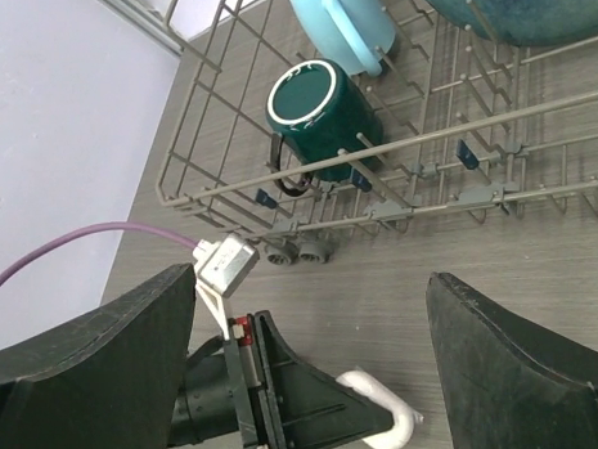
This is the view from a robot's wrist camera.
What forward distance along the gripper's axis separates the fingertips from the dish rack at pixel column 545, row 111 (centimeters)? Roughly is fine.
11
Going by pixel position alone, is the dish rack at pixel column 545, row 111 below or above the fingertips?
above
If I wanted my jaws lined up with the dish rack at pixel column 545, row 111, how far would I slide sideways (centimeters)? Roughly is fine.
right: 11
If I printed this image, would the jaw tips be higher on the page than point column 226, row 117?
no
